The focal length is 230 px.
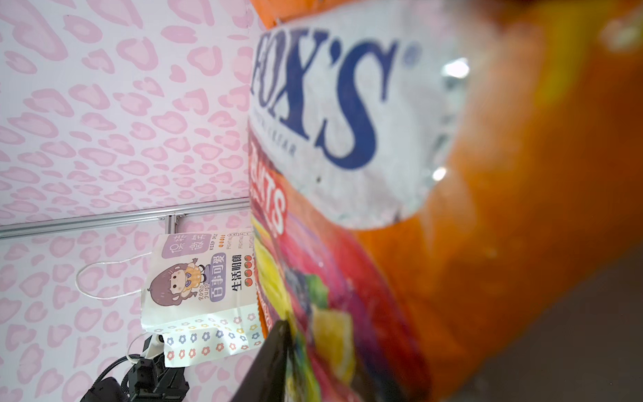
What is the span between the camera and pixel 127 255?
0.786 m

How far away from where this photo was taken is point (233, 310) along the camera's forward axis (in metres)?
0.403

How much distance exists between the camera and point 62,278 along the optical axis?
28.62 inches

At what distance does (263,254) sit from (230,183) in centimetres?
77.2

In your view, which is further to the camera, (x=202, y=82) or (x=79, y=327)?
(x=79, y=327)

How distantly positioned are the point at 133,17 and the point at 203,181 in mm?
466

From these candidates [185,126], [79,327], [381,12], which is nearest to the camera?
[381,12]

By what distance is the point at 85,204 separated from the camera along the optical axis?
71.5 cm

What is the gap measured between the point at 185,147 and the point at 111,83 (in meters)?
0.201

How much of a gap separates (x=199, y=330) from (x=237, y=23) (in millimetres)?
510

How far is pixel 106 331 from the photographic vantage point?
0.698 meters

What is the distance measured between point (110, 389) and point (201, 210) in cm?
54.5

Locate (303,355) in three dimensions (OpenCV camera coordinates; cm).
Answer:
(-0.6, 4.7, 7.5)

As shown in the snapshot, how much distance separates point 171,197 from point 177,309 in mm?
525

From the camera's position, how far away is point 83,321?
69.6 cm

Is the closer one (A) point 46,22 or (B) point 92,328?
(A) point 46,22

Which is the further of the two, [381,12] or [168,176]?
[168,176]

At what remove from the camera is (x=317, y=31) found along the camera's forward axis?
6.0 centimetres

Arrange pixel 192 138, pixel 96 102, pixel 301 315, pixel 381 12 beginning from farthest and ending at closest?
pixel 192 138 → pixel 96 102 → pixel 301 315 → pixel 381 12

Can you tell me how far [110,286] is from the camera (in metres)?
0.744

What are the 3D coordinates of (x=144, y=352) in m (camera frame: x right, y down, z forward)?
(-0.380, 0.304, 0.489)

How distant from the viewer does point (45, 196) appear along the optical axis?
0.643m

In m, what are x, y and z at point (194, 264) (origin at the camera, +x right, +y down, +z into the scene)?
(-0.243, 0.113, 0.437)
